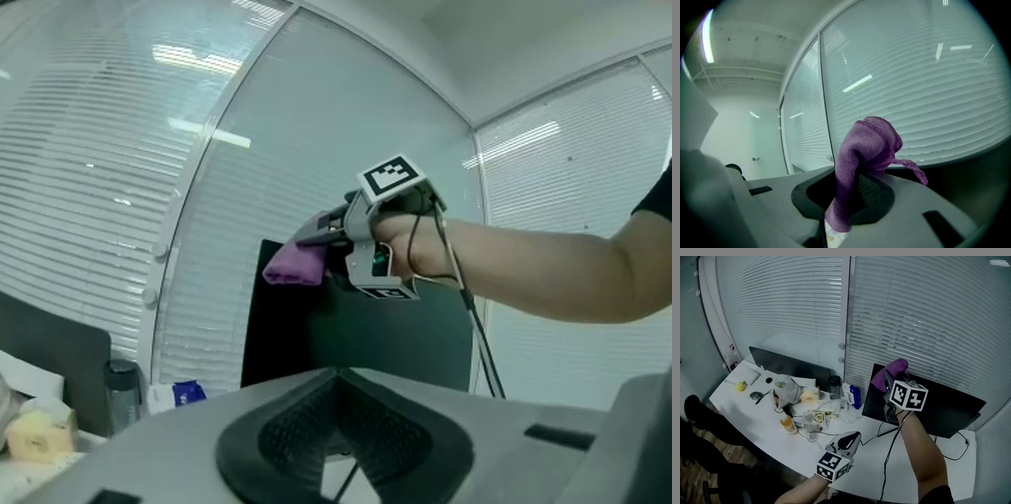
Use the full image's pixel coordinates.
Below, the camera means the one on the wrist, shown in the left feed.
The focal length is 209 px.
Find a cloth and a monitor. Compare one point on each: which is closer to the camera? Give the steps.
Cloth: at (294, 264), depth ~ 29.4 cm
Monitor: at (311, 333), depth ~ 33.0 cm
Depths: 29.4 < 33.0
Closer: cloth
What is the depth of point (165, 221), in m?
0.36
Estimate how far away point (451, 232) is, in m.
0.20
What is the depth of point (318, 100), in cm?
57.2
